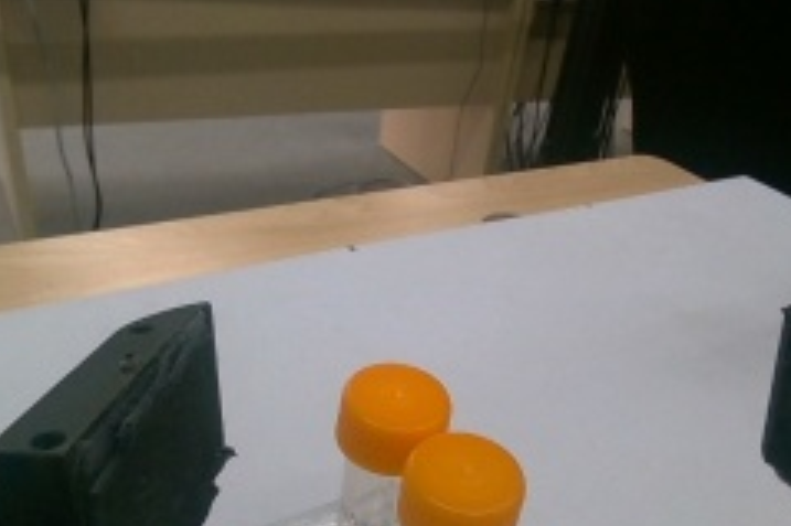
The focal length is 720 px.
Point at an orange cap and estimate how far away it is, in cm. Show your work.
Position in the image: (461, 481)
Edges: (402, 481), (516, 514)
Span in the image = √((516 - 402)² + (514 - 481)²) = 119 px
Real span ≈ 1.9 cm
Distance = focal length × real span / span in the image = 720 × 1.9 / 119 = 11.5 cm
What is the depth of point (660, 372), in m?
0.368
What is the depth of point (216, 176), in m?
2.079
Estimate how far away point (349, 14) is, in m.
1.545
